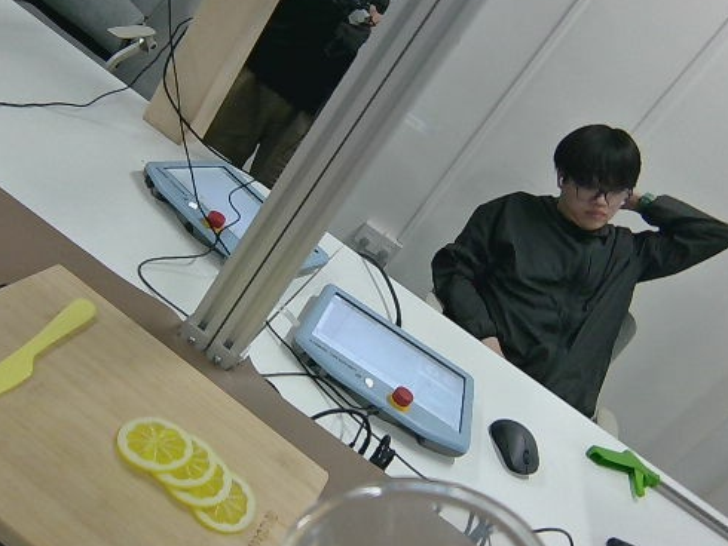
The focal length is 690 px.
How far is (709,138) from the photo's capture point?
91.43 inches

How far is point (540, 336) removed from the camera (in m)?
1.682

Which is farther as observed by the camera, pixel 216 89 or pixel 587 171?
pixel 587 171

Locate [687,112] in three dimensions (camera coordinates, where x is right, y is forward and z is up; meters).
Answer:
(1.079, 2.307, 0.540)

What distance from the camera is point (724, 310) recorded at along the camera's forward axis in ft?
8.226

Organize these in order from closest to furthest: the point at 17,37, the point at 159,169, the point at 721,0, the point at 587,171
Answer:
the point at 159,169 → the point at 17,37 → the point at 587,171 → the point at 721,0

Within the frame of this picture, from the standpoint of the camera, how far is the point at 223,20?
1.230 meters

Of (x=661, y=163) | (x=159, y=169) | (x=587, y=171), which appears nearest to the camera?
(x=159, y=169)

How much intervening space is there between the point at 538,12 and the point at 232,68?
55.01 inches

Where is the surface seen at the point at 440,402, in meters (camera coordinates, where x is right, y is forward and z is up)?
(0.116, 1.056, -0.197)

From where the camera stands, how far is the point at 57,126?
111.1 centimetres

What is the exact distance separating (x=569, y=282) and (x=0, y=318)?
1.456 metres

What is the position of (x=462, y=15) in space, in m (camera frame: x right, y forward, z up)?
(0.078, 0.537, 0.203)

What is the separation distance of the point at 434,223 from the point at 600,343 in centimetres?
99.5

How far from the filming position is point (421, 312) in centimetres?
134.6

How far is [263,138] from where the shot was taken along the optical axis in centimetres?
167.9

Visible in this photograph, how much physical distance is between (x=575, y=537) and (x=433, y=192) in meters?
1.699

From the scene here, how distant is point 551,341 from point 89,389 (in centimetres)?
132.0

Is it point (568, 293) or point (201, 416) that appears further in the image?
point (568, 293)

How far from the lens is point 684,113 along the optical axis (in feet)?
7.582

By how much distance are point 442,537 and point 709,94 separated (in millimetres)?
2369

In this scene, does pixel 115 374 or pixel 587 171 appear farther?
pixel 587 171

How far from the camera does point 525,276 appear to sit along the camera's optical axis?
68.42 inches
